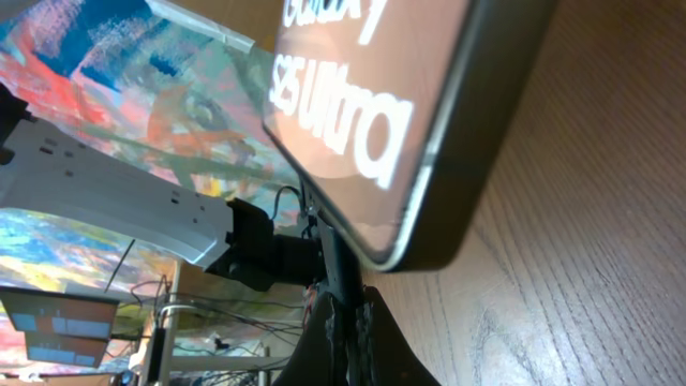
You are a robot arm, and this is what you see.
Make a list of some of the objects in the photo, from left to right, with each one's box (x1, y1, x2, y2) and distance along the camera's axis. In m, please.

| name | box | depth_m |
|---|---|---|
| colorful abstract painting | [0, 0, 298, 373] | 0.889 |
| black monitor | [0, 286, 119, 340] | 1.292 |
| black monitor | [25, 332, 108, 368] | 1.752 |
| metal frame | [138, 262, 288, 386] | 1.283 |

